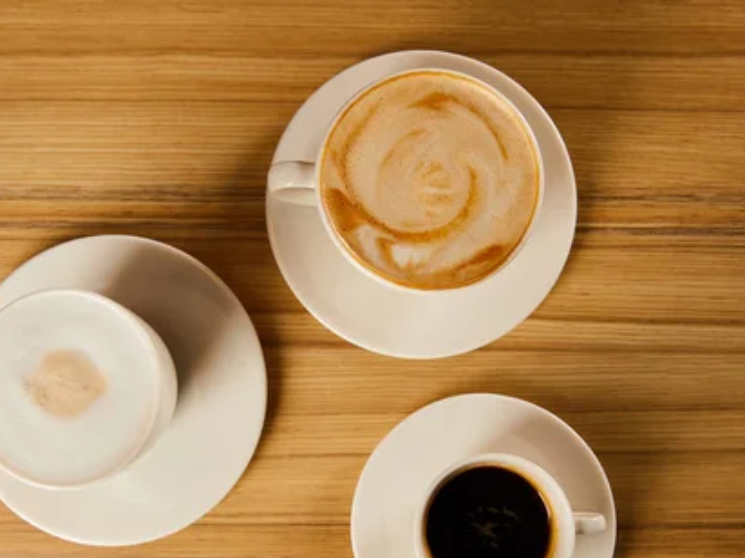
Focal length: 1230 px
From this vantage point, how far off is the point at 481,0? In m, please. Return JSON.
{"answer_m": 0.635}

distance camera the white ceramic cup near 310,185
In m, please. Return JSON.
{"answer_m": 0.569}

Determine the distance from the cup with golden crema near 422,181 to the white ceramic cup near 310,185. In m, please. Return JSON.
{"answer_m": 0.053}

How far does the cup with golden crema near 422,181 lie from the point of view of this shot? In m, please. Return JSON.
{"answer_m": 0.578}

Say the depth of the white saucer near 199,405. In m, please. Return JSON.
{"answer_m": 0.609}

